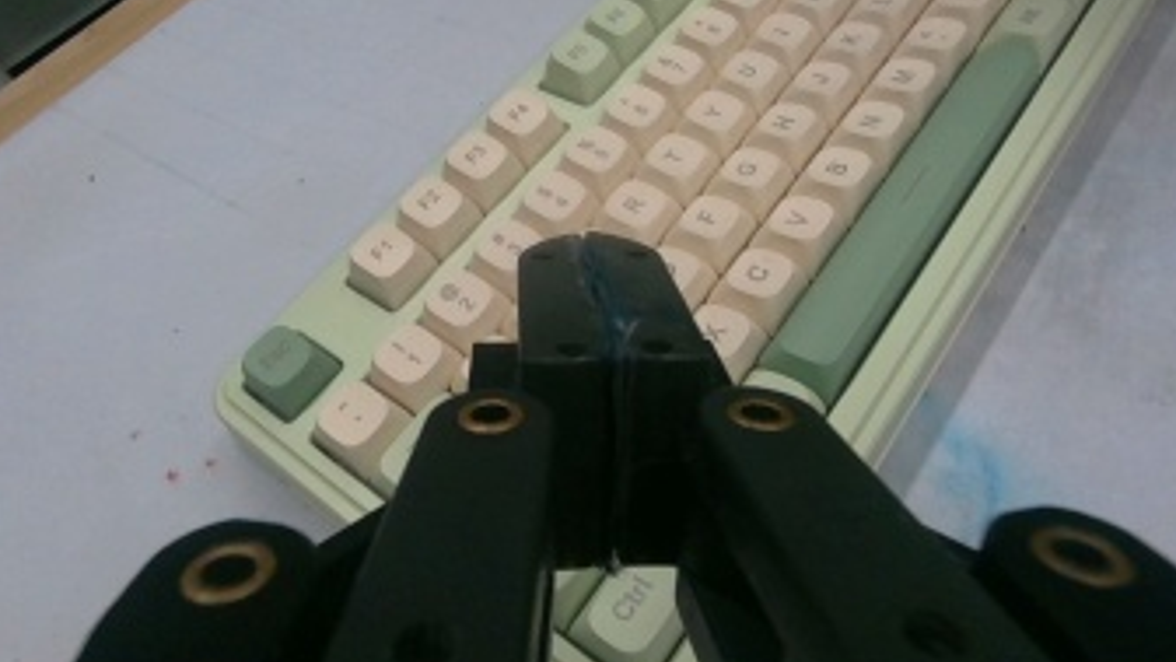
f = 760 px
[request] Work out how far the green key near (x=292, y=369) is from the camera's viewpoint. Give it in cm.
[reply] 18.2 cm.
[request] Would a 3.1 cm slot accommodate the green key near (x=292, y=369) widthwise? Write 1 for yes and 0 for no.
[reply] 1
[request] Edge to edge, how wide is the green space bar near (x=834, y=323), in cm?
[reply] 1.7 cm.
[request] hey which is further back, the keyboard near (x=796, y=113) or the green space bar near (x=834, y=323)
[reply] The keyboard.
